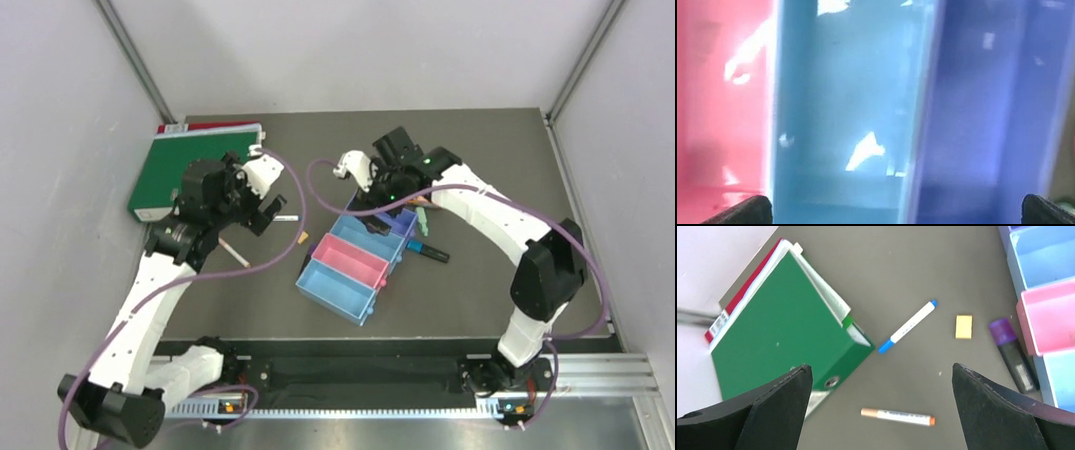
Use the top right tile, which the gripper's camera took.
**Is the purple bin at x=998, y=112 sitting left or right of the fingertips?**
The answer is right.

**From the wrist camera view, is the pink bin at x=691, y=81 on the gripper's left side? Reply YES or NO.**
YES.

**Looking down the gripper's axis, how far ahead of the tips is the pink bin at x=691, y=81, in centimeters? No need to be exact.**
About 13 centimeters.

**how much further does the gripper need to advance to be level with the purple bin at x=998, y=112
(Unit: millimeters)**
123 millimeters ahead.

